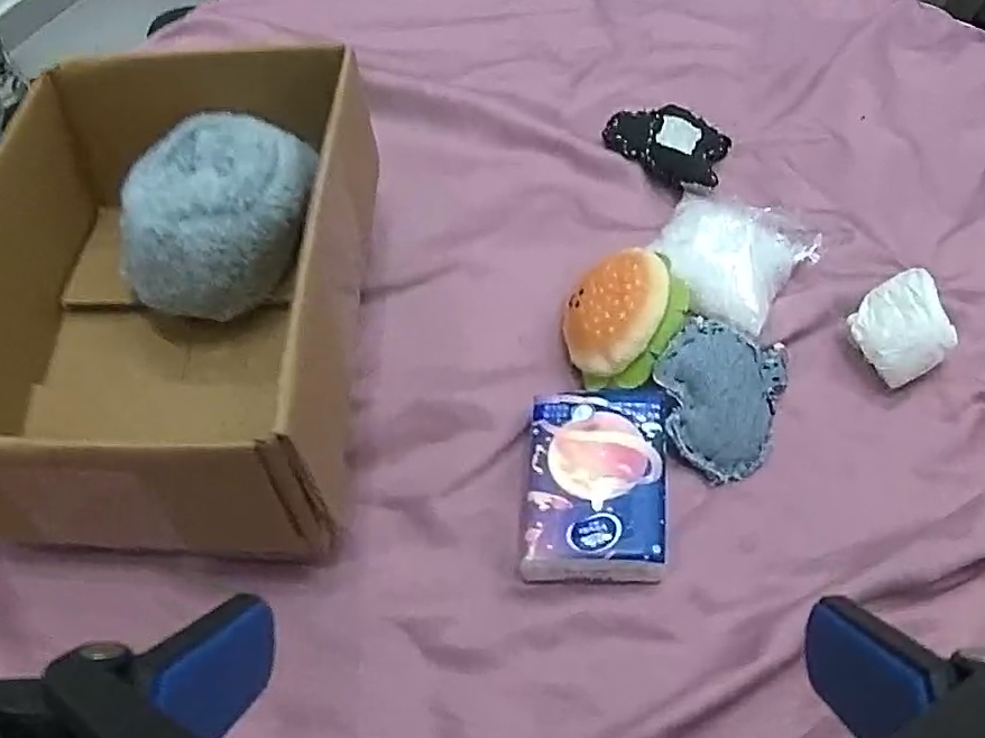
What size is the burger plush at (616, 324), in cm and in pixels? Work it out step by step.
Physical size ≈ 6.2 cm
Opposite edges: (583, 380), (658, 255)
Size in the image = √((658 − 583)² + (380 − 255)²) = 146 px
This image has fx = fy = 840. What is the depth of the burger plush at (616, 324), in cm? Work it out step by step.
Distance from the camera = focal length × physical size / size in the image = 840 × 6.2 / 146 = 35.7 cm
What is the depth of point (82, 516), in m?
0.262
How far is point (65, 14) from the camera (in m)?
1.241
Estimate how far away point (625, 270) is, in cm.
34.9
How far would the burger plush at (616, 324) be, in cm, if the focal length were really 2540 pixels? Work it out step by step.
Distance from the camera = focal length × physical size / size in the image = 2540 × 6.2 / 146 = 107.9 cm
